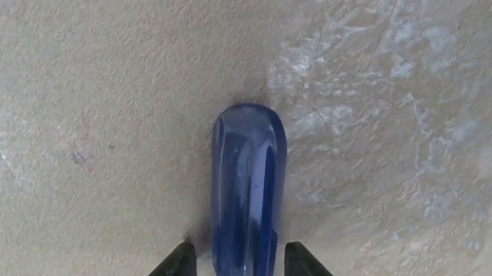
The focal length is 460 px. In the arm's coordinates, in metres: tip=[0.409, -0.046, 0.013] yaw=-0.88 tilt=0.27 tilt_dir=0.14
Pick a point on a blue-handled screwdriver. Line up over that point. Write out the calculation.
Blue-handled screwdriver: at (248, 216)
Where the gripper would land: (240, 249)
Error right in the image ≈ 0.001 m
Error up in the image ≈ 0.024 m
Image right, in the arm's axes = (cos(yaw), sin(yaw)) = (cos(-0.88), sin(-0.88)) = (0.637, -0.771)
Image up, in the arm's axes = (-sin(yaw), cos(yaw)) = (0.771, 0.637)
Move = error right · image right + error up · image up = 0.001 · (0.637, -0.771) + 0.024 · (0.771, 0.637) = (0.019, 0.015) m
New position = tip + move = (0.409, -0.046) + (0.019, 0.015) = (0.428, -0.031) m
Length of the move = √(0.019² + 0.015²) = 0.024 m
Lined up already (within 0.02 m)? 0.024 ≥ 0.02, so no
